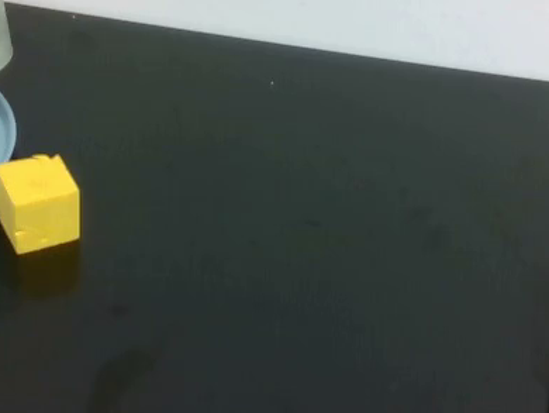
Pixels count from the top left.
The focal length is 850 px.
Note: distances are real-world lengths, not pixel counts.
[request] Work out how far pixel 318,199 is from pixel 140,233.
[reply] ~0.114 m.
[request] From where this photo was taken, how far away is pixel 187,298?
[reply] ~0.447 m.
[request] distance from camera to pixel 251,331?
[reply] ~0.437 m.
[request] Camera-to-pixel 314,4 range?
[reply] ~0.638 m.
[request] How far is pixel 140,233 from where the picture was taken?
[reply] ~0.476 m.
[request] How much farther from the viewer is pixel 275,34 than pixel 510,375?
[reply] ~0.212 m.
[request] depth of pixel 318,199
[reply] ~0.522 m.
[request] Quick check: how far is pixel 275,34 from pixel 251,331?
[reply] ~0.295 m.
